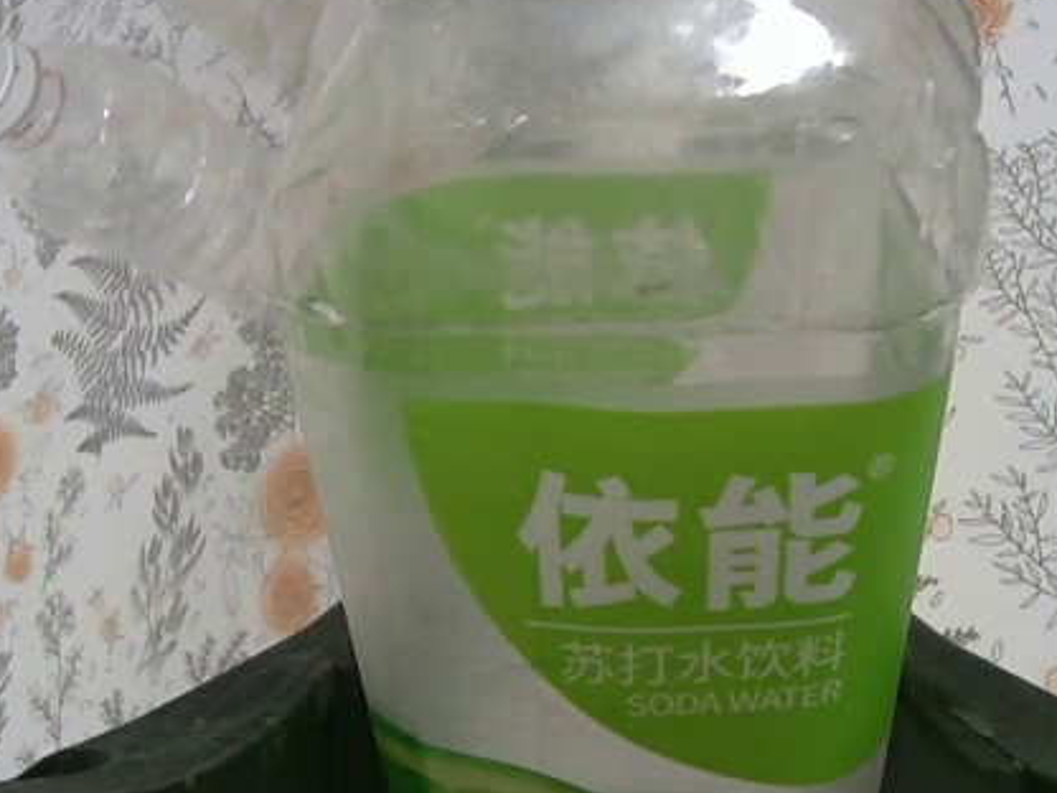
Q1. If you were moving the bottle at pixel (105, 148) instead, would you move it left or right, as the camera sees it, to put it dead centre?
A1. Right

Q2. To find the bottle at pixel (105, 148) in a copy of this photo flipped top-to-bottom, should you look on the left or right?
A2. Left

